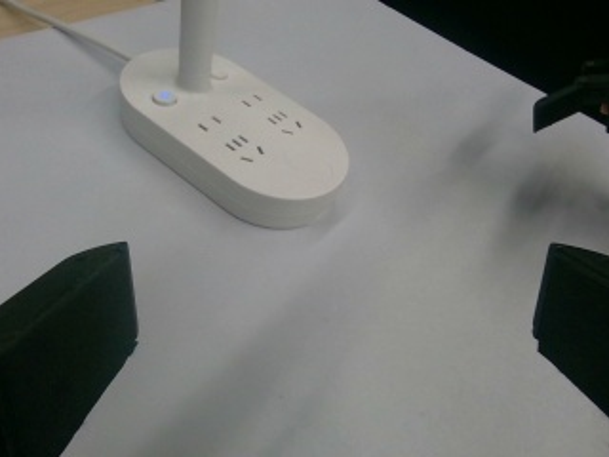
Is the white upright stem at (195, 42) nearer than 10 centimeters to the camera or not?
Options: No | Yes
No
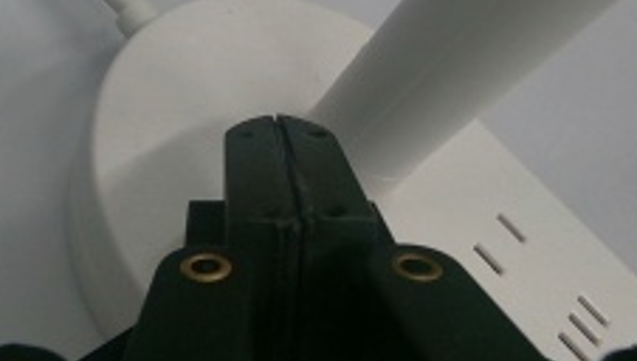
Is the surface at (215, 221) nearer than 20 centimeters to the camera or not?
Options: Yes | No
Yes
